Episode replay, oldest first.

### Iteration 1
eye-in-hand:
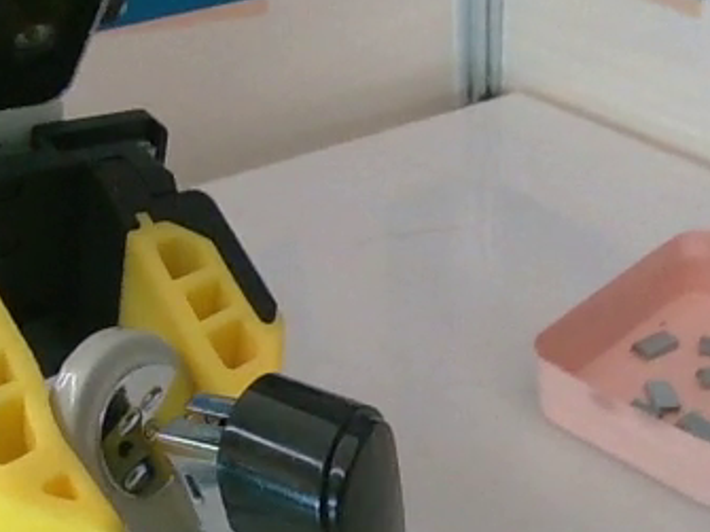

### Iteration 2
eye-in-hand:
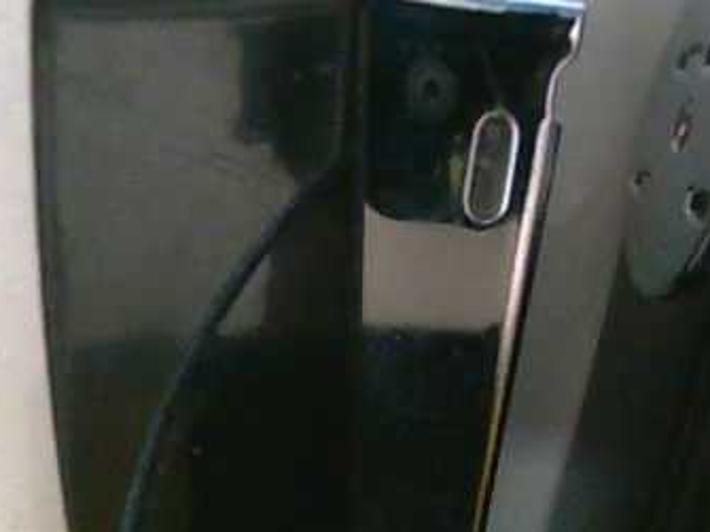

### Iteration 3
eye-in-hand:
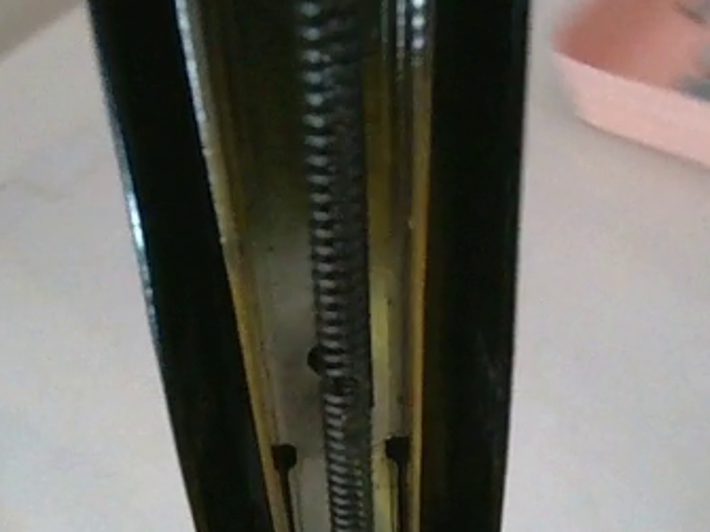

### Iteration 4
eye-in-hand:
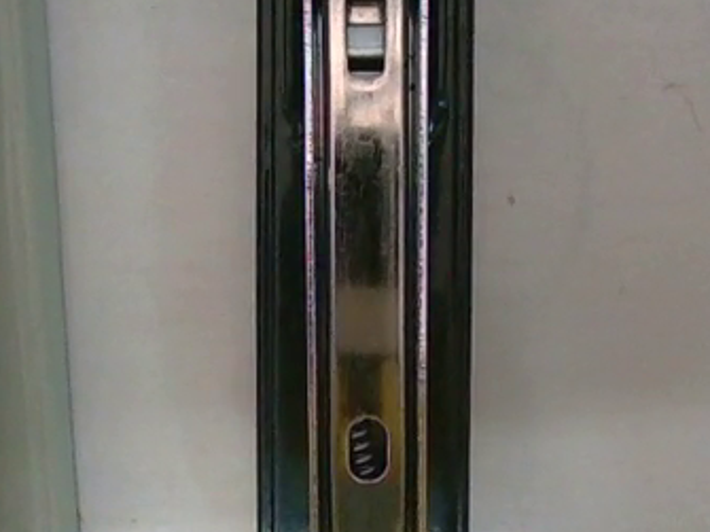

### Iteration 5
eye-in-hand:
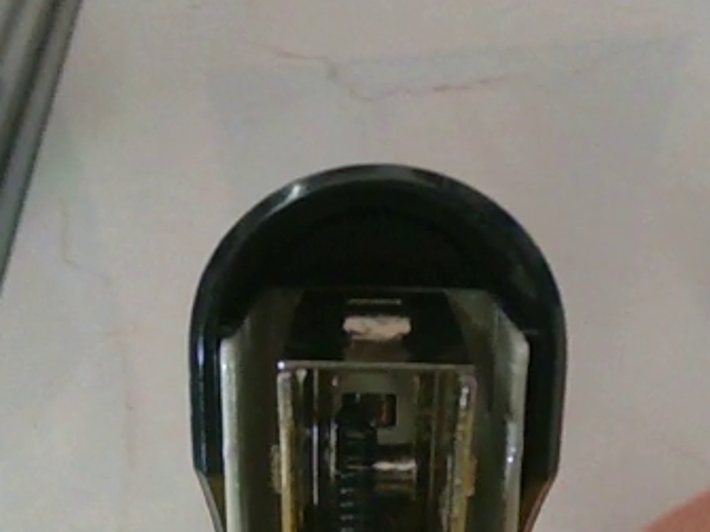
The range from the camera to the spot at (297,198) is 7.1 cm.
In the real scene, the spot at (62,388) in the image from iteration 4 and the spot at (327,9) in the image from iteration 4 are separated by 7.8 cm, point to point.
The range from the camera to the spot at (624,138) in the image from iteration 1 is 76.8 cm.
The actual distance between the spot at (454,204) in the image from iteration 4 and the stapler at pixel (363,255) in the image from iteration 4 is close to 1.6 cm.
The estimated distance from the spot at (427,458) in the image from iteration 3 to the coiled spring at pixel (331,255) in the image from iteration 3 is 2.3 cm.
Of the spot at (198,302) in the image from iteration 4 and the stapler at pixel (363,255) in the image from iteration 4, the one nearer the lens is the stapler at pixel (363,255) in the image from iteration 4.
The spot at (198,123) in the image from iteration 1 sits 80.8 cm from the camera.
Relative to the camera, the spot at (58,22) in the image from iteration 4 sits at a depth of 13.6 cm.
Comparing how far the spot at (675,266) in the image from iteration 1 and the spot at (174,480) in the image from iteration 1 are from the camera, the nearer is the spot at (174,480) in the image from iteration 1.
